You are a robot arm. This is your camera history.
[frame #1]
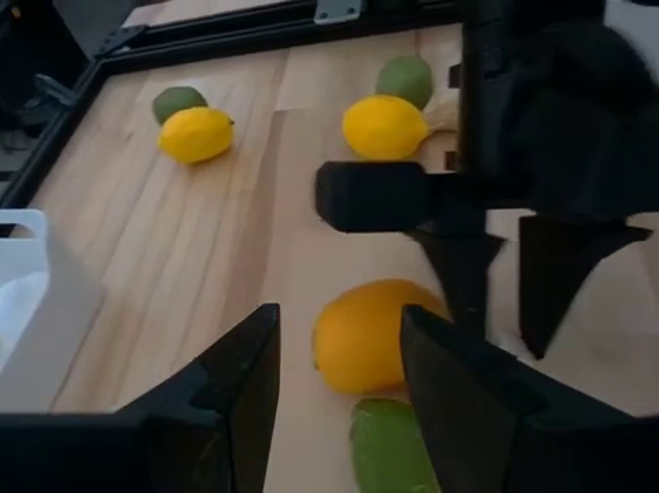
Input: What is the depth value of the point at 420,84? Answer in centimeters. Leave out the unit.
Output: 38.0
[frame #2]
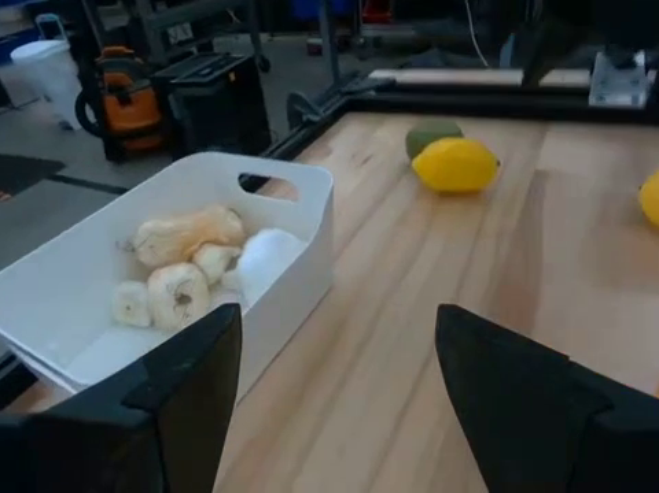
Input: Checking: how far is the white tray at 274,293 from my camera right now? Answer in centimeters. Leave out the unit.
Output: 24.9
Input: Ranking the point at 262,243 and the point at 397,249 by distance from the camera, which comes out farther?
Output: point at 397,249
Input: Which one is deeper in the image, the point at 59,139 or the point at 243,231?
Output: point at 59,139
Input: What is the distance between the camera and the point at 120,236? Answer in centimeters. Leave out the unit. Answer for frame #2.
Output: 29.9
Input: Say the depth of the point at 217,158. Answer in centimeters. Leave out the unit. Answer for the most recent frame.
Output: 34.2
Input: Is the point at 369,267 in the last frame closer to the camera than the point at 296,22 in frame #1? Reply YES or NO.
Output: YES
